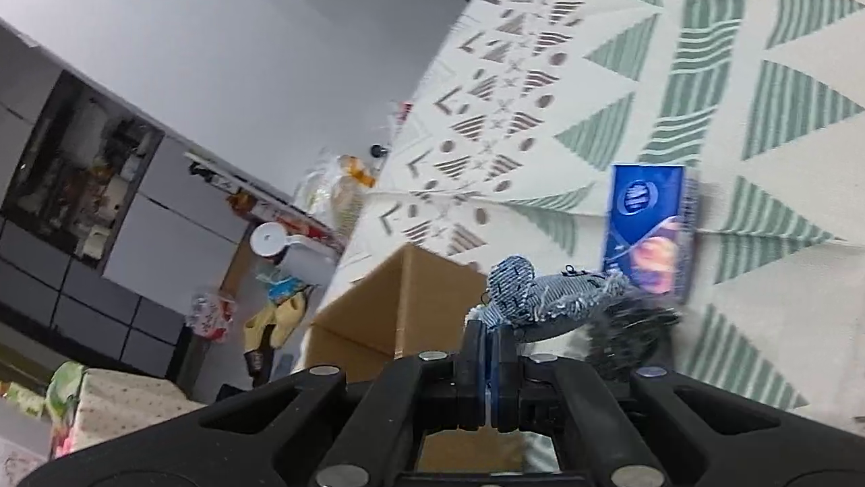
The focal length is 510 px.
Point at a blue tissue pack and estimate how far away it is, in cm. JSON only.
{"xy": [651, 201], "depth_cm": 26.0}
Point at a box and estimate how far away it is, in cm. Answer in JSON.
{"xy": [411, 304], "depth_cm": 29.2}
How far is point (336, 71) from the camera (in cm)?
146.3
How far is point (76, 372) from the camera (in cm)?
67.6
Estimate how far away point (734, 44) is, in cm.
30.6
